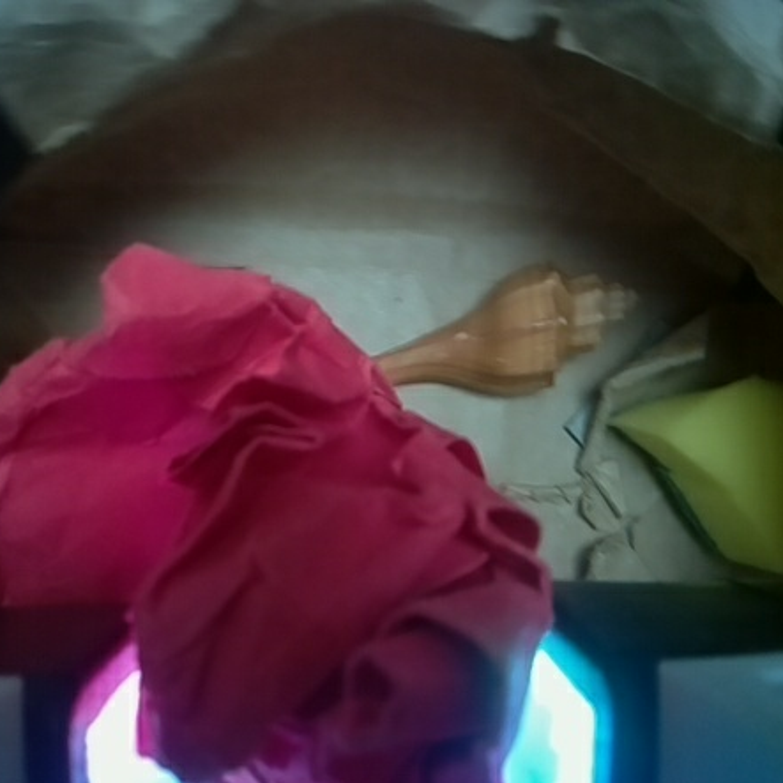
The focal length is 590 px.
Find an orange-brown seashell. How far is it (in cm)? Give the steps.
Pixel: (518, 331)
Endpoints: (486, 297), (542, 390)
Size in the image = sqrt((542 - 486)^2 + (390 - 297)^2) = 109 px
Real size: about 3.1 cm
Depth = focal length * real size / size in the image = 590 * 3.1 / 109 = 16.8 cm
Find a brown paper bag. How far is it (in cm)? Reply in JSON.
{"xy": [359, 122], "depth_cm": 16.5}
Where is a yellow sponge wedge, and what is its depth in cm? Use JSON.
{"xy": [737, 463], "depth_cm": 15.2}
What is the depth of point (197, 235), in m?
0.17
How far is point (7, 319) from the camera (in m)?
0.16
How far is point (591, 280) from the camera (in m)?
0.16
